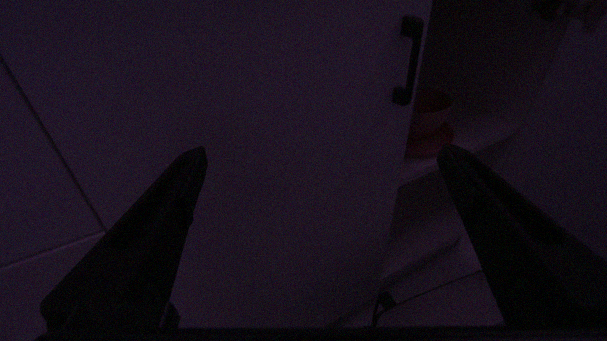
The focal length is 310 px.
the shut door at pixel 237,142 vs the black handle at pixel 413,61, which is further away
the black handle
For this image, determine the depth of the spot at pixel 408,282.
32.7 inches
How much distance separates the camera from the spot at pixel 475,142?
24.7 inches
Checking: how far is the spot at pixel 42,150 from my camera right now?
8.9 inches
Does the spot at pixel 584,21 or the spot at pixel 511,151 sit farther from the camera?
the spot at pixel 511,151
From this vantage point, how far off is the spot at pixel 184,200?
4.0 inches
